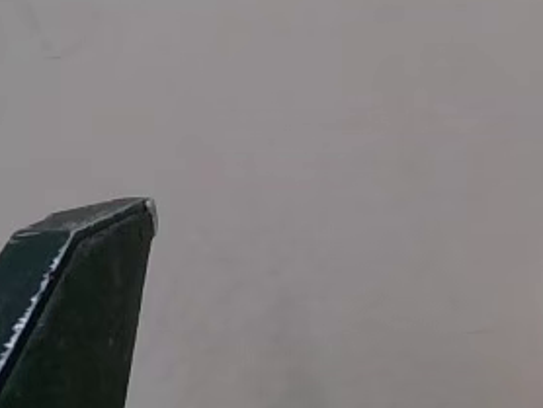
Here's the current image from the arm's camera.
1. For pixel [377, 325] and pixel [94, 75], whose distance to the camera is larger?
Pixel [94, 75]
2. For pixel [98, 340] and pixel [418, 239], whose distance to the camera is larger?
Pixel [418, 239]
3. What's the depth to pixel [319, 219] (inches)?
10.1 in
